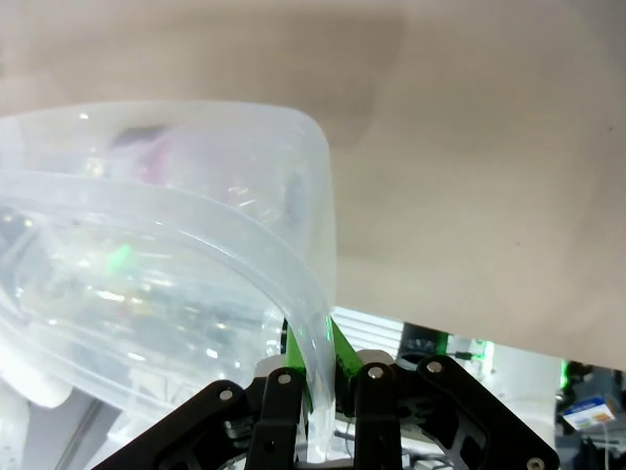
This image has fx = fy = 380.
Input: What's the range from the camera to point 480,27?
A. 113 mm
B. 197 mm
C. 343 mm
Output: B. 197 mm
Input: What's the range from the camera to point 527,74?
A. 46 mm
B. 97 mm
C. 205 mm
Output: C. 205 mm
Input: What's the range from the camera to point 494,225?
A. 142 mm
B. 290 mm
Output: B. 290 mm
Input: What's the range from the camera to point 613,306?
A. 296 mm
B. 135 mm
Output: A. 296 mm
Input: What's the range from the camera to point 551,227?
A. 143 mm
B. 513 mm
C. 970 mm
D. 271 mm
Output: D. 271 mm
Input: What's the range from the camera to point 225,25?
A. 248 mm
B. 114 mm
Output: A. 248 mm
